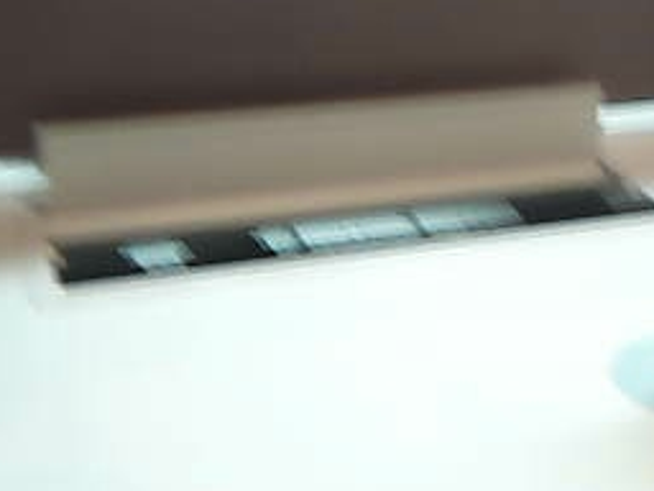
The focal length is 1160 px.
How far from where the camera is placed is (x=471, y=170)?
0.764 meters

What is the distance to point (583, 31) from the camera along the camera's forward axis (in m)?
0.785

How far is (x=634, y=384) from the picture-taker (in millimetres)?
548

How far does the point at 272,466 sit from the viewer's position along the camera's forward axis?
1.606 feet

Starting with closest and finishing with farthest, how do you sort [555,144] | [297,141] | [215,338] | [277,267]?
[215,338] < [277,267] < [297,141] < [555,144]

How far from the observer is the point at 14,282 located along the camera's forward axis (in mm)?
625

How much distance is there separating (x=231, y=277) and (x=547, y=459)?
21.5cm

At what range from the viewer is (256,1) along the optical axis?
27.79 inches

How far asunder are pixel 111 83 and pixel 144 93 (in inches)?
0.83

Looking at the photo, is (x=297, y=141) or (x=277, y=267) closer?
(x=277, y=267)

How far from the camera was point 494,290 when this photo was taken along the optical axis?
2.051 feet

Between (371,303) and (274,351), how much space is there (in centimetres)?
6.8

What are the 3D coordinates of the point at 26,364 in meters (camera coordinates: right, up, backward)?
(-0.139, -0.055, -0.557)

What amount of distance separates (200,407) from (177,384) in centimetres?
2.2

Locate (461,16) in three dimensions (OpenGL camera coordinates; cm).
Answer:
(8.8, 15.1, -75.2)

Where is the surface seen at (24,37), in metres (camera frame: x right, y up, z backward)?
(-0.173, 0.120, -0.678)

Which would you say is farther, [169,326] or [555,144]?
[555,144]

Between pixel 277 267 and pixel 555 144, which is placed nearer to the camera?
pixel 277 267

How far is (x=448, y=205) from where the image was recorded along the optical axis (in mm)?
723

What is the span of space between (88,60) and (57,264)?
0.131 m

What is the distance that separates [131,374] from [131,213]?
0.569 feet

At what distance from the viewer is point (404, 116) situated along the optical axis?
73.5cm

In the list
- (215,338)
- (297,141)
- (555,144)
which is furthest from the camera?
(555,144)
